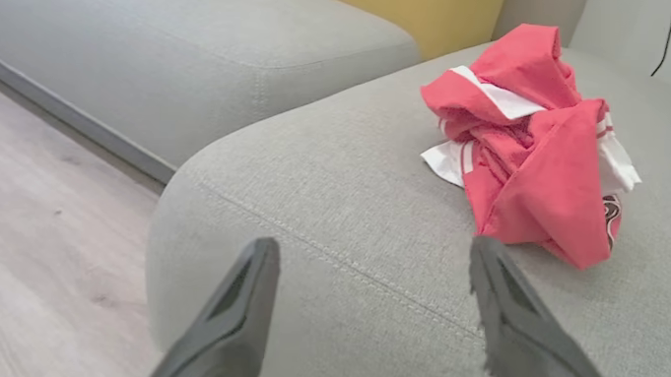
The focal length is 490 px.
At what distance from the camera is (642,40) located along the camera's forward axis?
1276mm

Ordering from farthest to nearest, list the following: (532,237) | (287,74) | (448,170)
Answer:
(287,74)
(448,170)
(532,237)

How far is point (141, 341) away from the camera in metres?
0.698

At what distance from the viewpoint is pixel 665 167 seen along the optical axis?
0.579 meters

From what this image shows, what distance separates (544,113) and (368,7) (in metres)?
0.919

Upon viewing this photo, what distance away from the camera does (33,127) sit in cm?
114.1

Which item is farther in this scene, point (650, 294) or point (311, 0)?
point (311, 0)

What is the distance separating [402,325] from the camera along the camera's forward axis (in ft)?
1.163

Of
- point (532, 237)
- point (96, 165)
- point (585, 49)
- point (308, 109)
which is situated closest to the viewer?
point (532, 237)

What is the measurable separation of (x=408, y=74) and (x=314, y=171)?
359 millimetres

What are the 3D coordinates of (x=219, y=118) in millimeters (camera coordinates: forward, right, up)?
(773, -179, 110)

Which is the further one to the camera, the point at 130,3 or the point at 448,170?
the point at 130,3

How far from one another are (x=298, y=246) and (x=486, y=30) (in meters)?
1.021

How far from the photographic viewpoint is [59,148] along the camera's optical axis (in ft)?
3.567

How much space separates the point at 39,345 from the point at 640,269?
28.60 inches

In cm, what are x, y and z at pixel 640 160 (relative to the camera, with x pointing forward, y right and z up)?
(57.8, 39.1, 3.6)

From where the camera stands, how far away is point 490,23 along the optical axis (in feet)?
3.977

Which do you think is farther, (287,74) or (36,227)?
(36,227)

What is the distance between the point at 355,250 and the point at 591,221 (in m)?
0.178

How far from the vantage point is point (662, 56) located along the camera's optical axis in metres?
1.261

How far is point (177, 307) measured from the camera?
1.621 feet

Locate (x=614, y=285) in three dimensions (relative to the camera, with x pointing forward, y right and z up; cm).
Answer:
(36.3, 22.3, -7.8)
